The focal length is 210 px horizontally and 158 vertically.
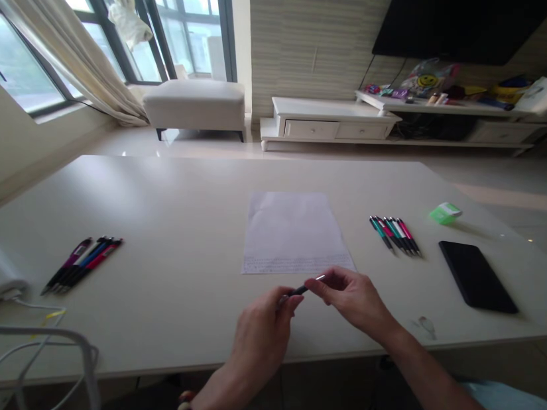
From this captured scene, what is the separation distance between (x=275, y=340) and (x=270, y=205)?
0.36m

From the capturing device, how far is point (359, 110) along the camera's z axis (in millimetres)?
1589

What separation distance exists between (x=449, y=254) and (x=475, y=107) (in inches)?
70.91

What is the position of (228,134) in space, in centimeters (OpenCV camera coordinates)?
(-37.0, -77.4, 175.5)

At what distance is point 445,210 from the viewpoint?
1.603ft

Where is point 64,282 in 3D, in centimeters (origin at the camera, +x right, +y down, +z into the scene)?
(-33.9, 16.8, 35.0)

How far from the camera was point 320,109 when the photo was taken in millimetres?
1534

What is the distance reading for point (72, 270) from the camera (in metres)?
0.37

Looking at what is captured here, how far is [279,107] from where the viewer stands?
1.48m

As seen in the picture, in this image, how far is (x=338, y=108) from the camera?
160.6 cm

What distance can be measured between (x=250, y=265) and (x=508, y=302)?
1.491 ft

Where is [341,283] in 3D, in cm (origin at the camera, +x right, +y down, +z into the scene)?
(9.6, 14.5, 28.8)

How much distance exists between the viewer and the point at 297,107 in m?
1.51

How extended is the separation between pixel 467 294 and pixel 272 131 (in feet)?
5.33

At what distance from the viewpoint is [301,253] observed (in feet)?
1.36

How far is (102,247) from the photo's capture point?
15.78 inches
